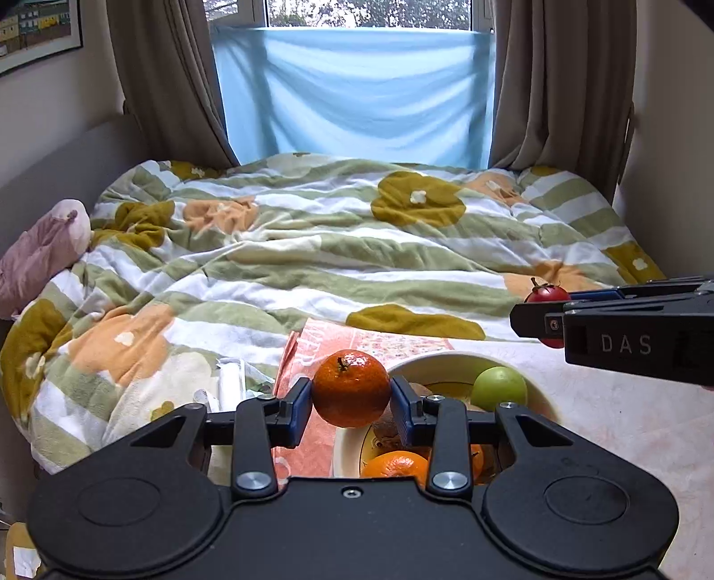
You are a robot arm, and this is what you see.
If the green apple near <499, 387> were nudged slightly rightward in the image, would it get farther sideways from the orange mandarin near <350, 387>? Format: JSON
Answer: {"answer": "yes"}
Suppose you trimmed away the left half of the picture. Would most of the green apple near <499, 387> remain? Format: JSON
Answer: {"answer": "yes"}
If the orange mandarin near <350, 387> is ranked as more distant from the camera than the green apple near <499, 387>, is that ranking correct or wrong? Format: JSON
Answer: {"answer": "wrong"}
